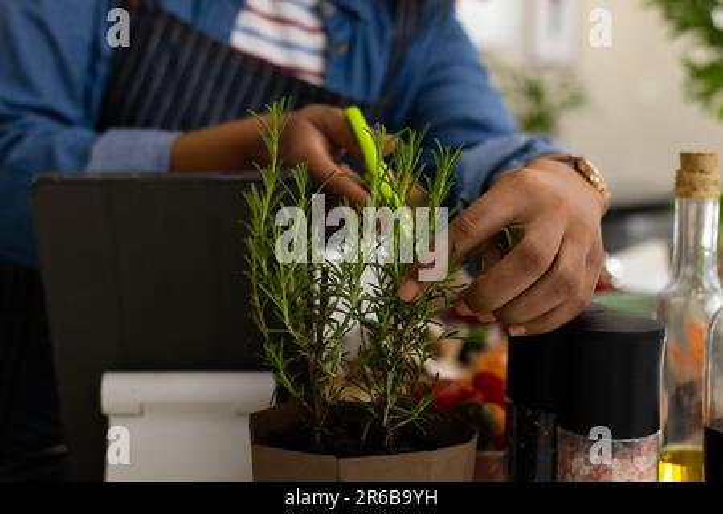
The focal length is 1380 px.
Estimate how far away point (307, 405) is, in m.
0.743
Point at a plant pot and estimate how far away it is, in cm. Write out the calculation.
Pixel: (357, 466)
Opposite edges: (253, 450), (474, 463)
Span in pixels = sqrt((474 - 253)^2 + (463 - 450)^2) = 221 px
True span ≈ 11.4 cm
Depth = focal length * true span / span in pixels = 1380 * 11.4 / 221 = 71.2 cm
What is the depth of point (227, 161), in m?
0.901
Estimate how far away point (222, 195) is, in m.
0.788
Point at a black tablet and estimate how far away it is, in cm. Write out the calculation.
Pixel: (140, 286)
Opposite edges: (73, 476), (179, 177)
Span in pixels = sqrt((179 - 73)^2 + (476 - 177)^2) = 317 px
True span ≈ 18.6 cm
Depth = focal length * true span / span in pixels = 1380 * 18.6 / 317 = 81.0 cm
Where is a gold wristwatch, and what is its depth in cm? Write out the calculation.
Pixel: (587, 174)
Opposite edges: (553, 155), (609, 193)
Span in pixels = sqrt((609 - 553)^2 + (193 - 155)^2) = 68 px
True span ≈ 4.1 cm
Depth = focal length * true span / span in pixels = 1380 * 4.1 / 68 = 83.2 cm
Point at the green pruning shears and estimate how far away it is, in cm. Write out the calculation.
Pixel: (371, 158)
Opposite edges: (351, 106), (394, 206)
Span in pixels = sqrt((394 - 351)^2 + (206 - 106)^2) = 109 px
True span ≈ 5.9 cm
Depth = focal length * true span / span in pixels = 1380 * 5.9 / 109 = 74.7 cm
